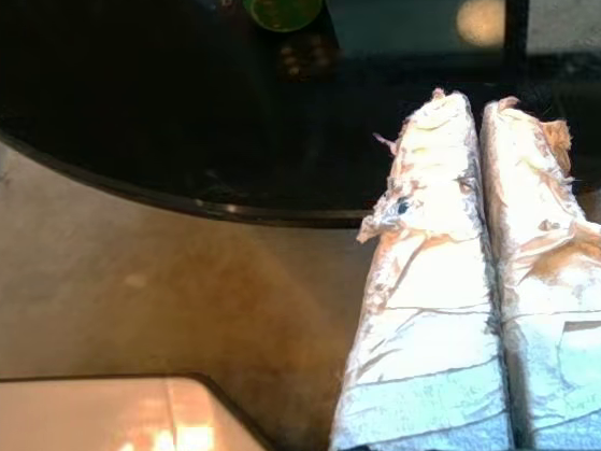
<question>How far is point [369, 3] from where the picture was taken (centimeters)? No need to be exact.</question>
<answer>47</answer>
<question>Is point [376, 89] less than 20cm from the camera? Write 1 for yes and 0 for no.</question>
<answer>0</answer>
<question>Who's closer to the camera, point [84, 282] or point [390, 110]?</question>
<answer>point [390, 110]</answer>
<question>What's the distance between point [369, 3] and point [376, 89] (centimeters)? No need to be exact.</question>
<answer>7</answer>
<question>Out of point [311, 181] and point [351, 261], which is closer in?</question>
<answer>point [311, 181]</answer>
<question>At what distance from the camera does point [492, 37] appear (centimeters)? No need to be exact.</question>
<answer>43</answer>
